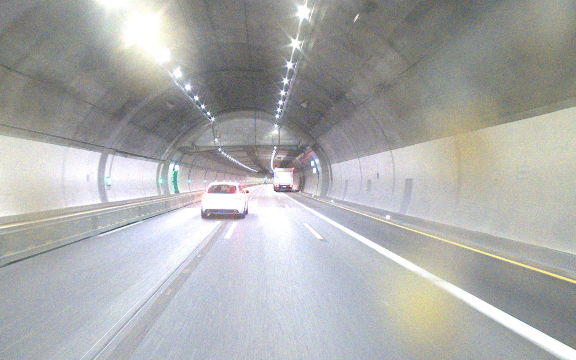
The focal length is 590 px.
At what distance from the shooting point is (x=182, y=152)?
63.1m

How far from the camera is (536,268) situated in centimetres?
1090

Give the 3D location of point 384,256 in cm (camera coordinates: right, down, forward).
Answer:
(200, 152, 1229)

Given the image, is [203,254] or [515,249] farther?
[515,249]

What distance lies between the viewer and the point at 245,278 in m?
9.27

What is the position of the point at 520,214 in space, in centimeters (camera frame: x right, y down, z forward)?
(606, 87, 1554)

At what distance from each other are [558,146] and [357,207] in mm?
20863

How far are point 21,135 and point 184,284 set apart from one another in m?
17.9

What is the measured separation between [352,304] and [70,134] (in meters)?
24.9

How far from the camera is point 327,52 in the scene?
1045 inches

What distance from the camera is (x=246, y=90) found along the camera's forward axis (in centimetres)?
4537

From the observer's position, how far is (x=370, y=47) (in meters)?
22.2

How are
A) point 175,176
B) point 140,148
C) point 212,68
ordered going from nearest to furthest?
point 212,68 < point 140,148 < point 175,176

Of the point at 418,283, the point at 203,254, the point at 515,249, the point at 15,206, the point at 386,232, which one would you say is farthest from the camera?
the point at 15,206

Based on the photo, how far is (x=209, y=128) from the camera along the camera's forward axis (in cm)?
6265

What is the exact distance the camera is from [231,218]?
24.2 meters

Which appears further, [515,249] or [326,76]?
[326,76]

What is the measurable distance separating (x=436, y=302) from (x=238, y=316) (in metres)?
2.70

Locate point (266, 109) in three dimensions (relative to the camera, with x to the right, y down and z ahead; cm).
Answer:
(-208, -639, 5595)

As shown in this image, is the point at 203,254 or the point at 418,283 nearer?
the point at 418,283

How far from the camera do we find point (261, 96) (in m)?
48.0

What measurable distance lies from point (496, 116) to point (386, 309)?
36.2 feet

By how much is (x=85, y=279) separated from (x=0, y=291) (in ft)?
4.56
